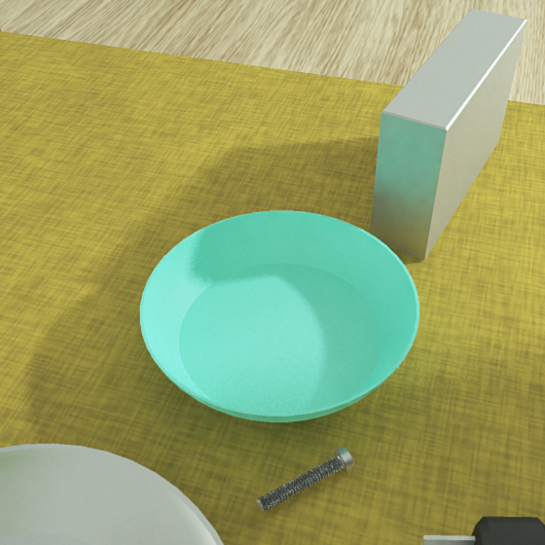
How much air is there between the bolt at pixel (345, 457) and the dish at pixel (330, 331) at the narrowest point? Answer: 1.4 cm
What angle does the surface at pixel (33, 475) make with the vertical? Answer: 63 degrees
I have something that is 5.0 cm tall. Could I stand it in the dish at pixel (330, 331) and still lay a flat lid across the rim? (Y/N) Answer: N
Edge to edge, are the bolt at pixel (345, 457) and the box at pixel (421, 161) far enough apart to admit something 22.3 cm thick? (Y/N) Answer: N
